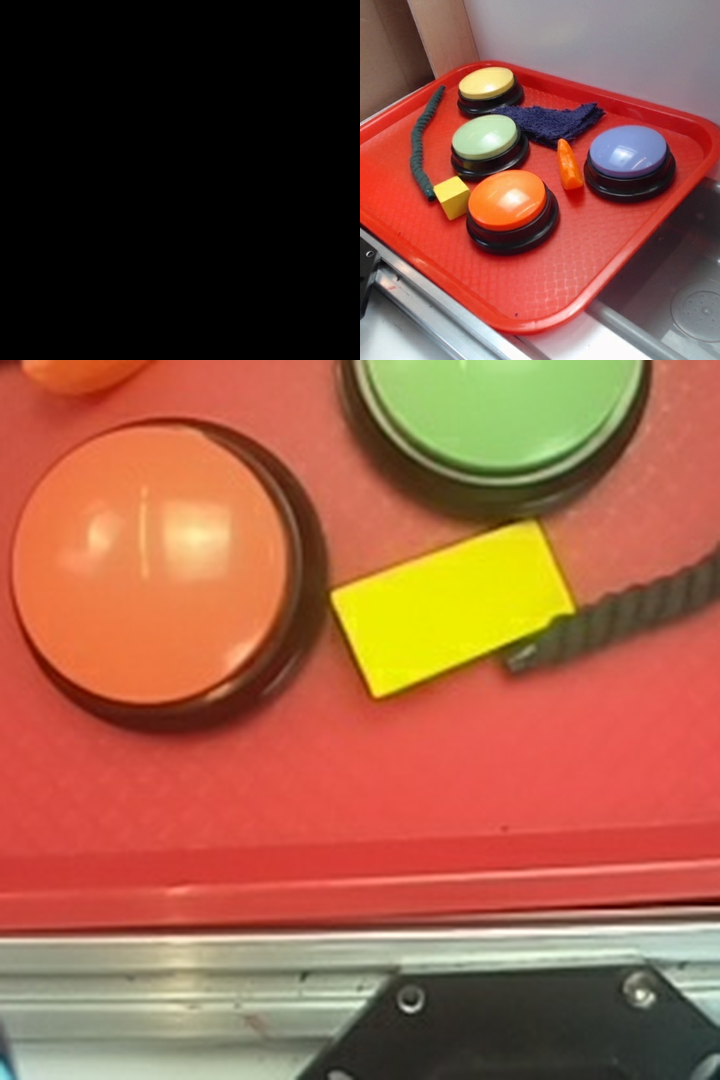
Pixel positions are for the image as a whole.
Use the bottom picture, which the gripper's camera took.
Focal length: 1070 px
Q1. What width must the gripper clear to close on the orange button at (156, 551)?
[A] 36mm
[B] 78mm
[C] 17mm
A1. B

Q2. Edge to edge, how wide is the yellow block at (451, 609)?
[A] 62mm
[B] 32mm
A2. B

Q3. Measure the yellow block at (451, 609) for me, longest side.
[A] 103mm
[B] 64mm
A3. B

Q4. What's the 3D distance the yellow block at (451, 609) to the orange button at (156, 551)?
[A] 80mm
[B] 43mm
A4. A

